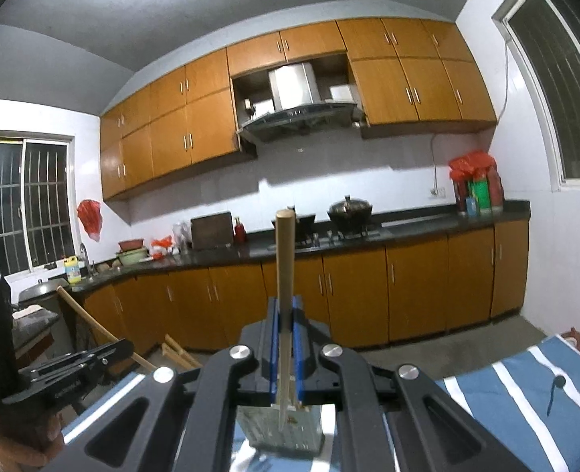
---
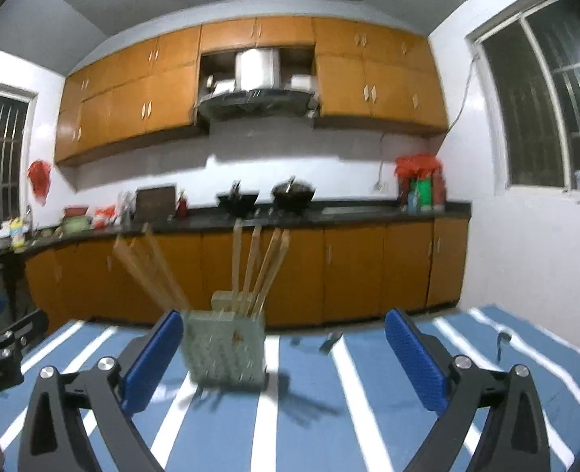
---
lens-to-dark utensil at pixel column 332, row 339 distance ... 0.5 m.
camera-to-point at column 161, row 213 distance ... 1.9 m.
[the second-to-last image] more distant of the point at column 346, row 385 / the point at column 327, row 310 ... The point at column 327, row 310.
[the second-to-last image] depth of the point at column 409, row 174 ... 1.8 m.
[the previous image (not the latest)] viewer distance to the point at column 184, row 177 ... 2.1 m.
